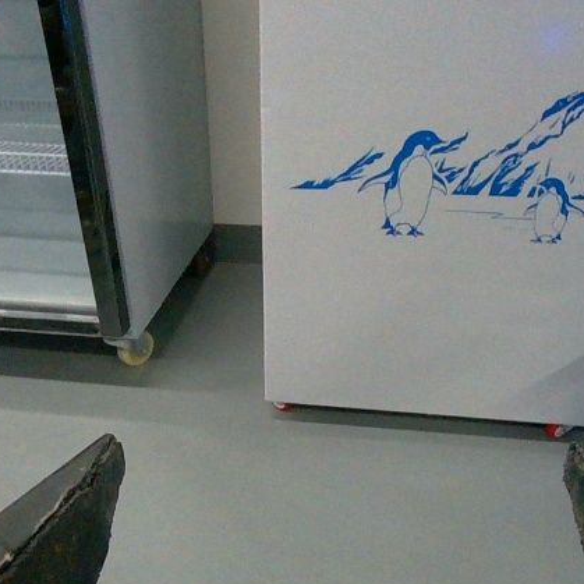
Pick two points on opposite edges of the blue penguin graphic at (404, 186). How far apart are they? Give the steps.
Actual size ~ 12.2 cm
Edges: (381, 228), (434, 134)
Size in pixels = sqrt((434 - 381)**2 + (228 - 134)**2) = 108 px
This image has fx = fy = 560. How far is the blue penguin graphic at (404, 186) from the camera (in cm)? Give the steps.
Depth = focal length * actual size / size in pixels = 560 * 12.2 / 108 = 63.3 cm
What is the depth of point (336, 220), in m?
0.691
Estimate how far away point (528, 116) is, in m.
0.601
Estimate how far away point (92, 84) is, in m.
0.671
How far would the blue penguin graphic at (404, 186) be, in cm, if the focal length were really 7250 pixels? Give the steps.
Depth = focal length * actual size / size in pixels = 7250 * 12.2 / 108 = 819.0 cm
